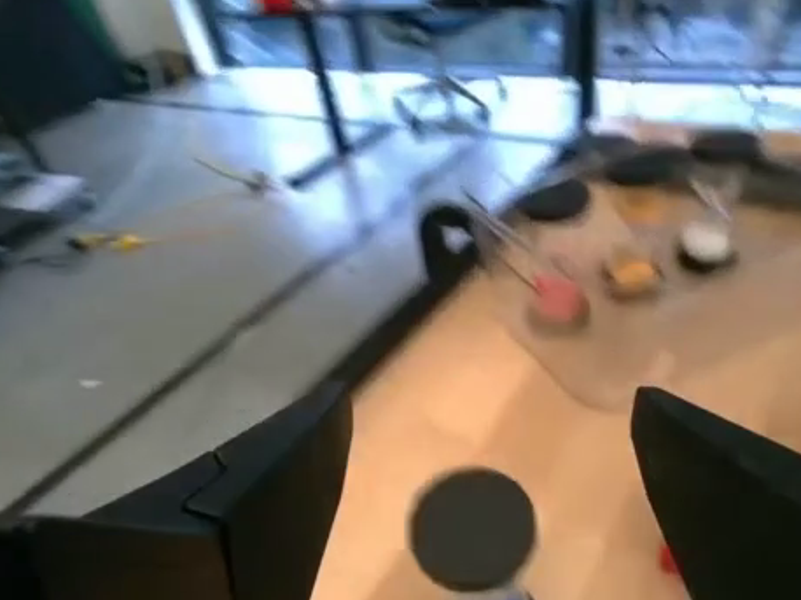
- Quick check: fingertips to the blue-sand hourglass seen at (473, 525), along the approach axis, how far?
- 6.6 cm
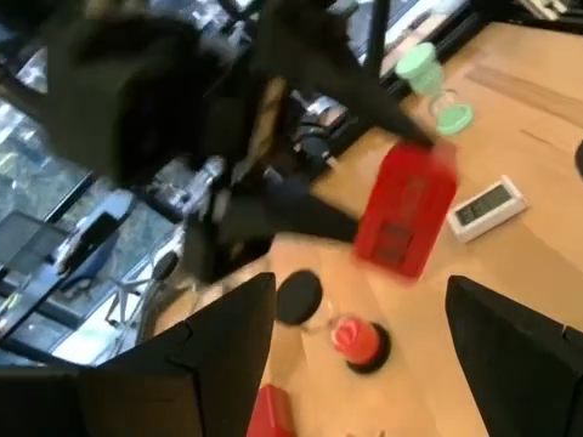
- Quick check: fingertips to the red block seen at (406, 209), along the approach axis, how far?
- 4.4 cm
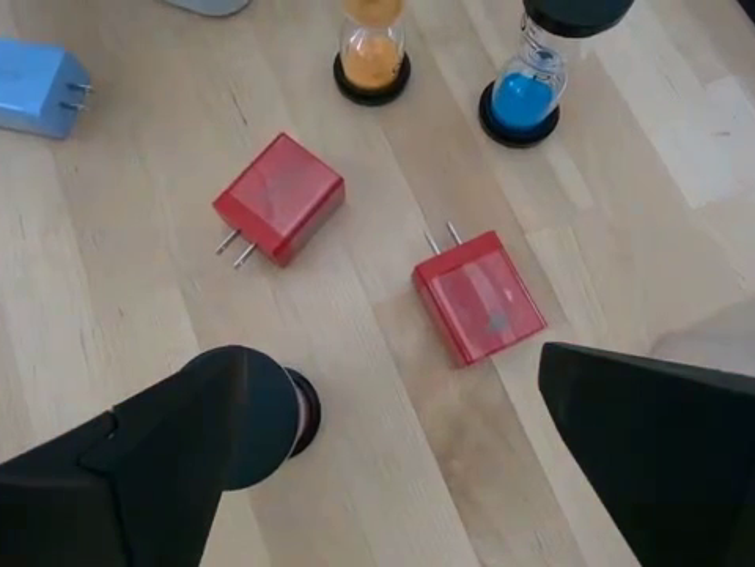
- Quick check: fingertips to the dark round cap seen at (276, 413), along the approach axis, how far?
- 4.6 cm
